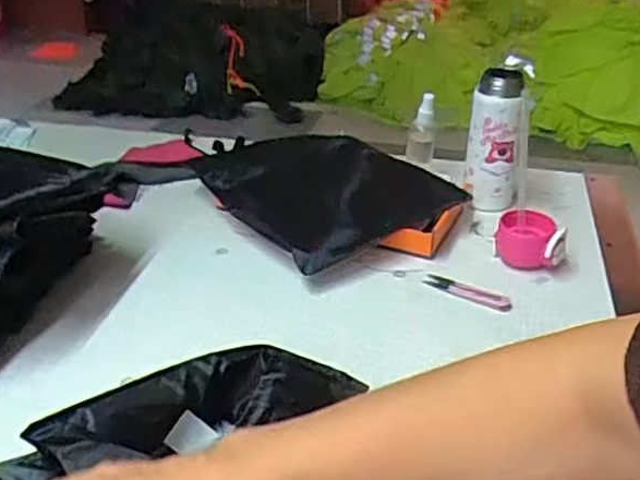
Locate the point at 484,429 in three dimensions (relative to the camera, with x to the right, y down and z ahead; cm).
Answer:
(8.2, 9.4, 33.4)

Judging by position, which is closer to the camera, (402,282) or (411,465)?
(411,465)

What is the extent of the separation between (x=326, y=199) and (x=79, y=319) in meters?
0.40

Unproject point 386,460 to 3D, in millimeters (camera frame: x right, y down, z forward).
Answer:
(34, 112, 344)

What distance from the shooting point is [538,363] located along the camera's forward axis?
34.0cm

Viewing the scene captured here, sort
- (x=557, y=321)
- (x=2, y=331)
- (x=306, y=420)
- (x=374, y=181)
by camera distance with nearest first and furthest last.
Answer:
(x=306, y=420) < (x=2, y=331) < (x=557, y=321) < (x=374, y=181)

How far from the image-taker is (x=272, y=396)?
500 mm

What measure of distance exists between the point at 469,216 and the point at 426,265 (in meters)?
0.13

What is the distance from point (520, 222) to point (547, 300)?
101 millimetres

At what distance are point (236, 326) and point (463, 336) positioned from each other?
243 mm

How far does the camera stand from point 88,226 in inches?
32.26

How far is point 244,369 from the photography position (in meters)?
0.57

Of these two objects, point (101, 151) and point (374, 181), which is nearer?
point (374, 181)

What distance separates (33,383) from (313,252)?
0.31m

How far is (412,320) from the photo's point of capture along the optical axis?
72.6 cm

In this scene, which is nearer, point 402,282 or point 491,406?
point 491,406

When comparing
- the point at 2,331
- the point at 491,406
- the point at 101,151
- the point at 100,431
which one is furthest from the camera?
the point at 101,151

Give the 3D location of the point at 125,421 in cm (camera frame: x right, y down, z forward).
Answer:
(-14.6, 13.6, 51.3)

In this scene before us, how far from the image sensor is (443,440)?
1.110ft

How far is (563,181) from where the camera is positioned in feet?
3.43

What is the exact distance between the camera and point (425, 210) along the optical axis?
0.93 meters

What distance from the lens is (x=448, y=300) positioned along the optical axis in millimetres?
745

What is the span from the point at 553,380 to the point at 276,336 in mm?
417
